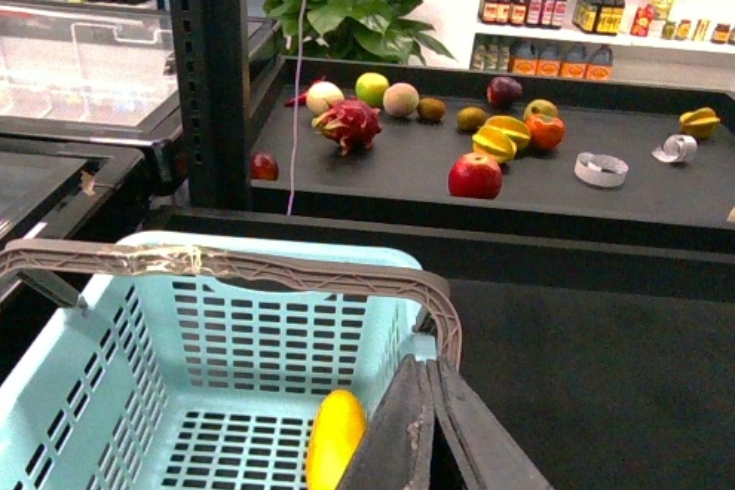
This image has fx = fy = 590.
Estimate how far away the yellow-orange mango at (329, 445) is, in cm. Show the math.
Physical size ≈ 10.2 cm
Edges: (307, 489), (354, 396)
Size in the image = √((354 − 307)² + (489 − 396)²) = 104 px
Distance = focal length × physical size / size in the image = 590 × 10.2 / 104 = 57.9 cm
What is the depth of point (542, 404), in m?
0.68
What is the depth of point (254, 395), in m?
0.65
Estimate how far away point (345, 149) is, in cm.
122.6
